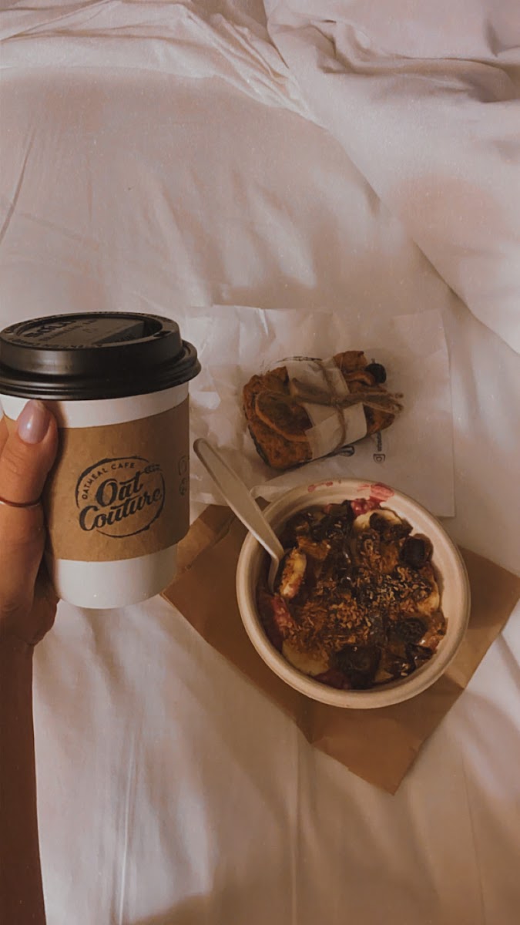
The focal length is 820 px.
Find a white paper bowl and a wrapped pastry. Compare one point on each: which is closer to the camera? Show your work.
White paper bowl: at (441, 567), depth: about 51.6 cm
Wrapped pastry: at (316, 406), depth: about 57.5 cm
Depths: 51.6 < 57.5
Closer to the camera: white paper bowl
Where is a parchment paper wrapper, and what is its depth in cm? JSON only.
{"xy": [325, 337], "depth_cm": 61.3}
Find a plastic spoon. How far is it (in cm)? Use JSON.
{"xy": [242, 504], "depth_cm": 49.5}
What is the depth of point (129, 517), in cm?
39.5
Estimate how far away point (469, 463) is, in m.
0.577
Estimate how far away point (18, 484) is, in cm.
38.2
